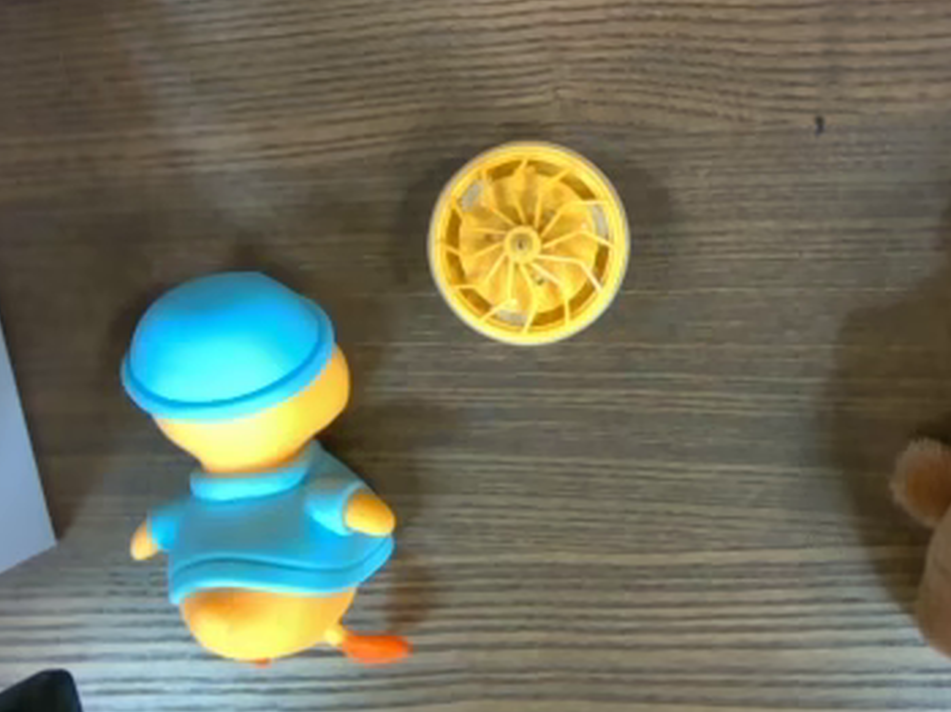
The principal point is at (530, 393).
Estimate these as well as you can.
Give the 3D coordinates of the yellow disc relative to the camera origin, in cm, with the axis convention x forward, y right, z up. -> [22.5, 0.0, 4.3]
